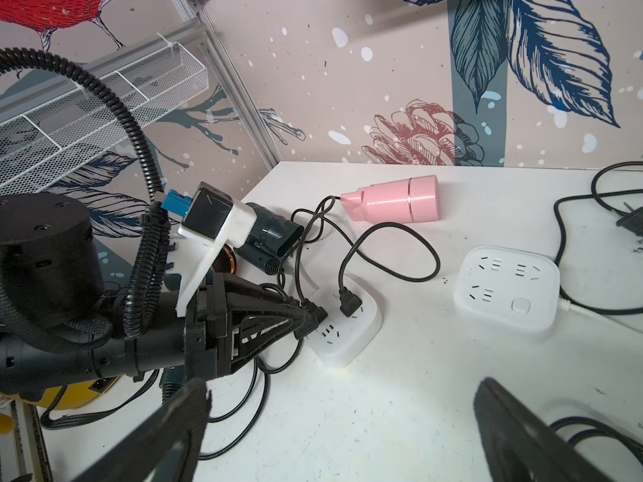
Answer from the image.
### Sideways move to line up with the black plug near 350,302, please. Roughly is fine.
9 mm right

### Q: how far are the fingertips from the white power strip near 508,282?
[A] 136 mm
[B] 283 mm
[B]

### how far forward must the claw go to be level with the black plug near 350,302
[A] 1108 mm
[B] 640 mm
[C] 370 mm
[D] 214 mm
[D]

